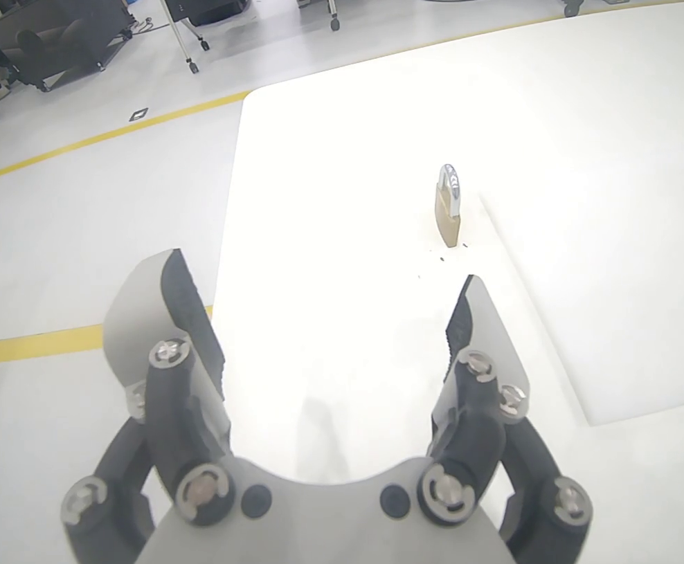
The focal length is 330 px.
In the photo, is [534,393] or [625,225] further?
[625,225]

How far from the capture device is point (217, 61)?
2.255 meters

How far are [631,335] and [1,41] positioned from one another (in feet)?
14.082

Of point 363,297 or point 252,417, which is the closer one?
point 252,417

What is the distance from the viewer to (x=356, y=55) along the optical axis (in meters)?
1.891

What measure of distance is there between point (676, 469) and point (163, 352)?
0.901 feet

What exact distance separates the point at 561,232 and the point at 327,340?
0.209 m

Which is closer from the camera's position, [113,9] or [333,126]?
[333,126]

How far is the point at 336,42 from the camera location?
2.045 meters

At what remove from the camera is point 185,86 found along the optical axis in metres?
2.130

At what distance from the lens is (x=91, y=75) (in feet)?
8.806

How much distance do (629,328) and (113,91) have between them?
324.0 cm

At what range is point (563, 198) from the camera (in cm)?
28.4

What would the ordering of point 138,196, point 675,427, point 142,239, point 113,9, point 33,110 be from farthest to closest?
point 113,9, point 33,110, point 138,196, point 142,239, point 675,427

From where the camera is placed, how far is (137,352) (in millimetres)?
93

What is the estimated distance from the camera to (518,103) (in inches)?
14.06

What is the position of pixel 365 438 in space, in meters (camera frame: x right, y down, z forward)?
(0.016, 0.105, 0.223)

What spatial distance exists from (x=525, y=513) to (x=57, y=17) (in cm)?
392.6

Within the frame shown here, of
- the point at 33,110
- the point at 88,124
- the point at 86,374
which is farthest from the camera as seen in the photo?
the point at 33,110

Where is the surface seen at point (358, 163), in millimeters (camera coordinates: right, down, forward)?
(18, -129, 358)

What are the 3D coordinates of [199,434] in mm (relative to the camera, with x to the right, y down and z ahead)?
(-32, 34, 73)

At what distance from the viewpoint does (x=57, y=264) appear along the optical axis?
4.537 feet

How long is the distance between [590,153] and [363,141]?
22.4 centimetres
